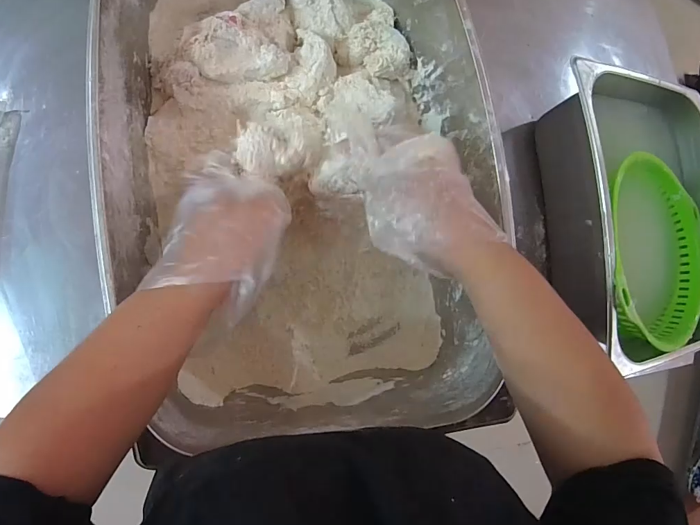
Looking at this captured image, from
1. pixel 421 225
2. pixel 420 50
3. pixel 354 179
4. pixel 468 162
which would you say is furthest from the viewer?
pixel 420 50

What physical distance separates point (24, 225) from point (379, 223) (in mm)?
401

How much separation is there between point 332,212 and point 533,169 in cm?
30.4

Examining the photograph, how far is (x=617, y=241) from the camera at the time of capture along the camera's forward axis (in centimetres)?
36.5

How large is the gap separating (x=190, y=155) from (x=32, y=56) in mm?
298

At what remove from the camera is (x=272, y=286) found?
1.400ft

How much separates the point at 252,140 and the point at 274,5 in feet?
0.65

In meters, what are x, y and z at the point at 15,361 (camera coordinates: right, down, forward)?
(-0.391, 0.108, 0.381)

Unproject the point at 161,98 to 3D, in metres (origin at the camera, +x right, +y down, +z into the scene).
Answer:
(-0.190, -0.179, 0.397)

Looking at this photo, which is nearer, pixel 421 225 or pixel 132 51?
pixel 421 225

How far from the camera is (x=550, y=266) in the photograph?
0.50 meters

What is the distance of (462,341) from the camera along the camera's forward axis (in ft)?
1.35

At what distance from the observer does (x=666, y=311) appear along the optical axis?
0.45 meters

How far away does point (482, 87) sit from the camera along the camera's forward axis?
1.072 feet

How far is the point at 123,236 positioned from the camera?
0.30 meters

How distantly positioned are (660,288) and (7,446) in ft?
2.42

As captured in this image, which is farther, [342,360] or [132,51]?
[342,360]

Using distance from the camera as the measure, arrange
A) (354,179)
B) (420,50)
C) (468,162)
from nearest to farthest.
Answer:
1. (354,179)
2. (468,162)
3. (420,50)

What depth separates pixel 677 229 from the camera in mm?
457

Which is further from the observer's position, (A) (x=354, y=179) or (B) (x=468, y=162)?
(B) (x=468, y=162)

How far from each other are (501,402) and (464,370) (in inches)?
2.39

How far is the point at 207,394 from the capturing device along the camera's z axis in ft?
1.29

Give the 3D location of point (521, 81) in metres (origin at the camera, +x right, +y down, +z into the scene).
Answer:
(0.229, -0.238, 0.494)
